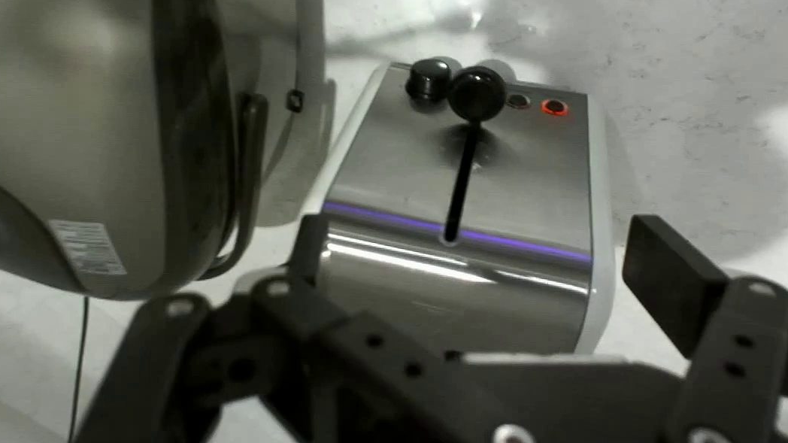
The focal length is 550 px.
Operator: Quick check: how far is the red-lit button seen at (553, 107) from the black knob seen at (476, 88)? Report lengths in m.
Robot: About 0.054m
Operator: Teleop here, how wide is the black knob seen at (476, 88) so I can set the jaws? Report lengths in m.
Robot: About 0.031m
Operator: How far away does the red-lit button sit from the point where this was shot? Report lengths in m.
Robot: About 0.318m
